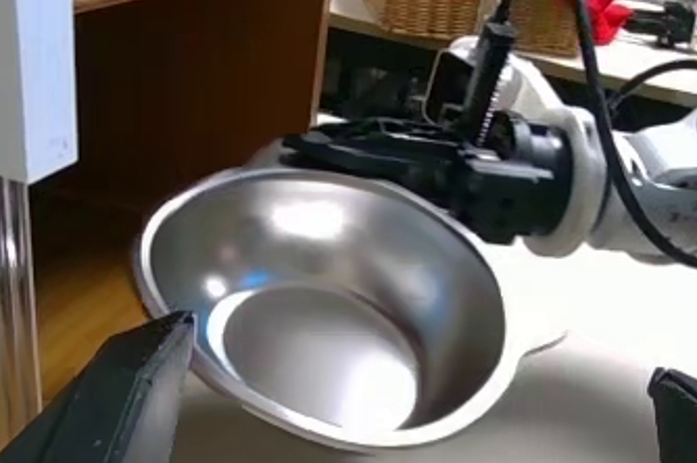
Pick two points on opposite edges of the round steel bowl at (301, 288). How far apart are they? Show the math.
Actual size: about 13.8 cm
Endpoints: (154, 215), (503, 389)
Apparent size = sqrt((503 - 154)^2 + (389 - 215)^2) = 390 px
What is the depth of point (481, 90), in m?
0.363
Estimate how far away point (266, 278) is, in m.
0.328
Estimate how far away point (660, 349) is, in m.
0.466
